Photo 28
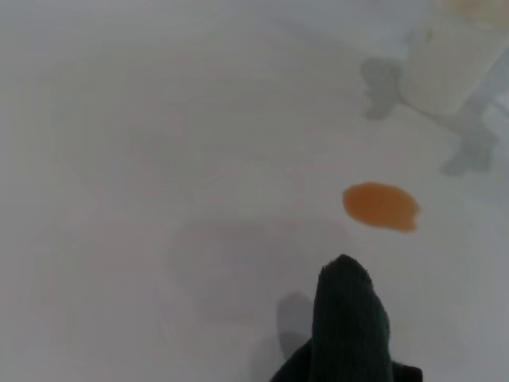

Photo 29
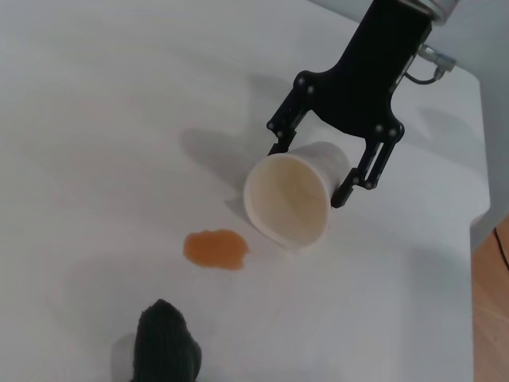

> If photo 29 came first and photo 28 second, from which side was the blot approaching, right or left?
left
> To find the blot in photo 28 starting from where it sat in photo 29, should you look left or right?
right
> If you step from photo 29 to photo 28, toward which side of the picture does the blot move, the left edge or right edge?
right edge
